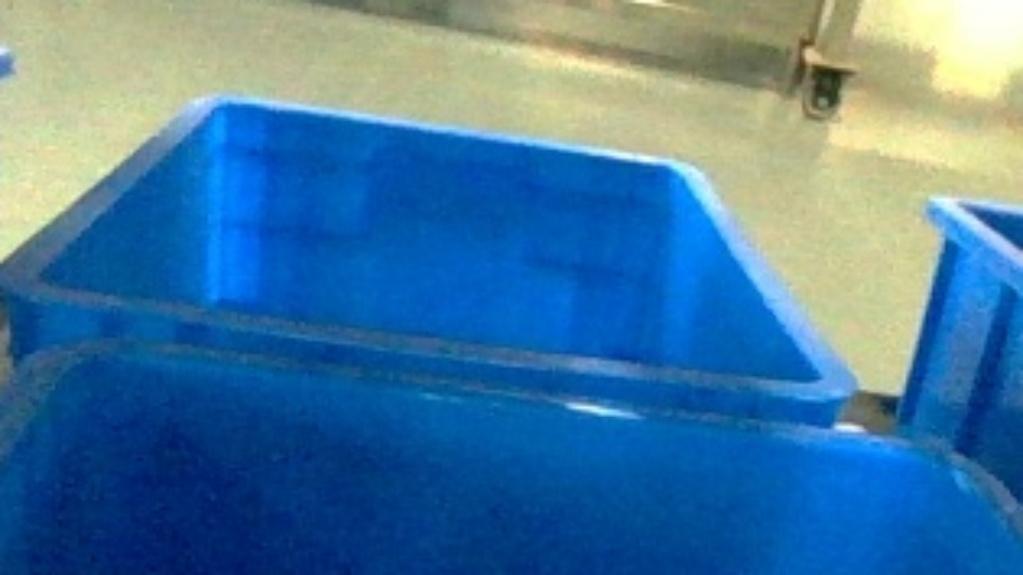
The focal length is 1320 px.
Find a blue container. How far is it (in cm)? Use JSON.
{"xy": [267, 229], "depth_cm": 85.2}
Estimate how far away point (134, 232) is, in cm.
63.3
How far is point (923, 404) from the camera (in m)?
0.889
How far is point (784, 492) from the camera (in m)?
0.463
